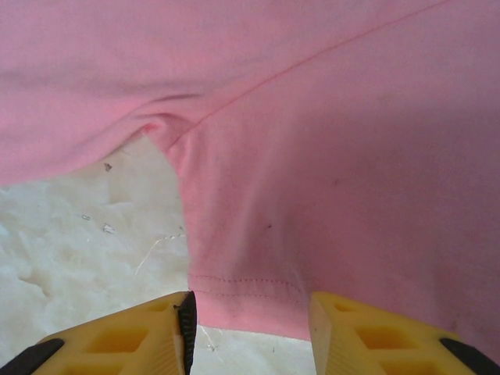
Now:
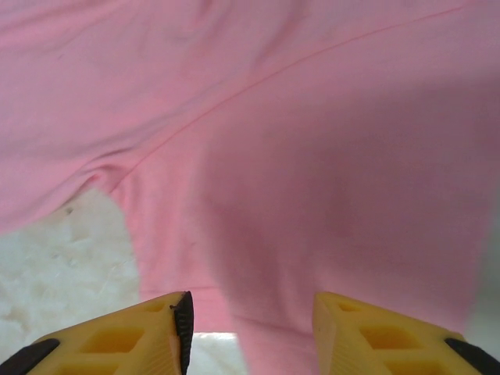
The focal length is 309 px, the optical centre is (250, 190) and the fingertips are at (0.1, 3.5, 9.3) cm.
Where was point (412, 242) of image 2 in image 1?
out of view
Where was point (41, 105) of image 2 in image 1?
[87, 30]
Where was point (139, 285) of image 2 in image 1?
[188, 266]
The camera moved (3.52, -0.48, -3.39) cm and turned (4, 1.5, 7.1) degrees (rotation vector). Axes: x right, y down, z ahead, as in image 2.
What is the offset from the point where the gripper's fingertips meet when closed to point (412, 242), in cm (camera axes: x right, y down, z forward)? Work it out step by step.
In image 1: out of view, so can't triangulate
Estimated depth ≈ 13.1 cm
Right of the camera = (x − centre x) × depth / focal length = (412 − 250) × 13.1 / 309 = 6.9 cm
Down from the camera = (y − centre y) × depth / focal length = (242 − 190) × 13.1 / 309 = 2.2 cm
Offset = (right, down, depth) − fingertips = (6.9, 2.2, 13.1) − (0.1, 3.5, 9.3) = (6.8, -1.3, 3.8) cm
Between the fingers? no
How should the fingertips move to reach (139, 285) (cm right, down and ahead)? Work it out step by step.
In image 1: (188, 266)
Lens distortion: small
Without the rotation = (188, 266) rotated by (-4, -1.5, -7.1) degrees = (190, 298)
Parallax in x = 190 − 139 = 51 px
Pixels from centre = 190 − 250 = -60 px
Depth = (focal length × move right − pixels from centre × move ahead) / parallax = (309 × 3.52 − (-60) × (-3.39)) / 51 = (1087.68 − 203.4) / 51 = 884.28 / 51 = 17.3 cm
Right of the camera = (x − centre x) × depth / focal length = (139 − 250) × 17.3 / 309 = -6.2 cm
Down from the camera = (y − centre y) × depth / focal length = (285 − 190) × 17.3 / 309 = 5.3 cm
Offset = (right, down, depth) − fingertips = (-6.2, 5.3, 17.3) − (0.1, 3.5, 9.3) = (-6.3, 1.8, 8.0) cm
Between the fingers? no
